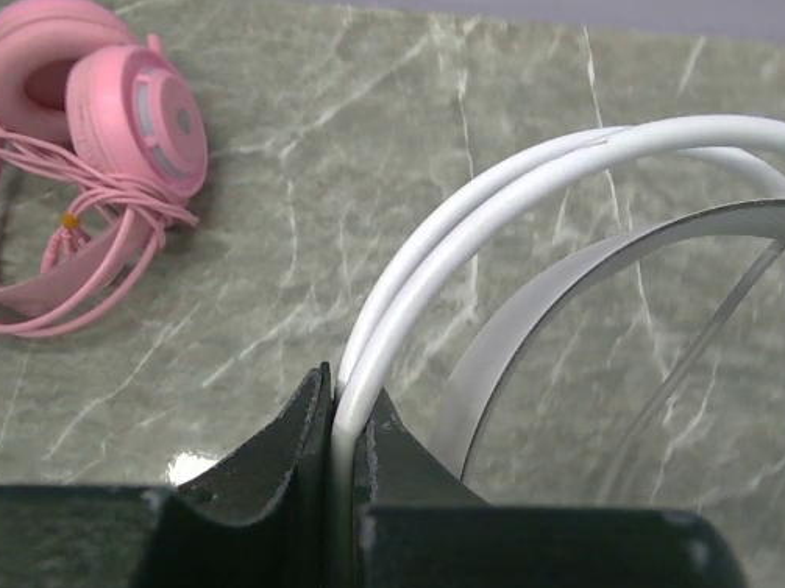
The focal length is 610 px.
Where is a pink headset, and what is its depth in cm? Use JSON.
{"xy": [136, 153], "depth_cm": 35.6}
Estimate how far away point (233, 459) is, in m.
0.089
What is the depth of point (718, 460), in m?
0.355
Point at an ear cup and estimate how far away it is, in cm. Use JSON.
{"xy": [39, 36], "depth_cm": 36.9}
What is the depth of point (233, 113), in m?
0.471
